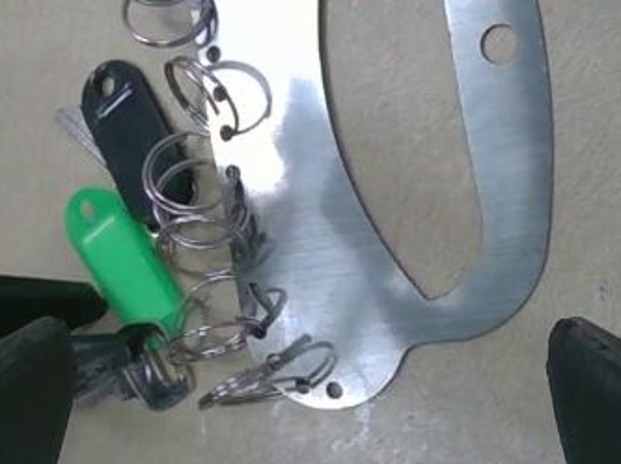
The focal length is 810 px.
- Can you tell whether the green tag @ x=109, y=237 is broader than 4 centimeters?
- nope
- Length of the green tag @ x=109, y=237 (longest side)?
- 4.8 centimeters
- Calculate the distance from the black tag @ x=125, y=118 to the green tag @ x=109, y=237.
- 3.2 centimeters
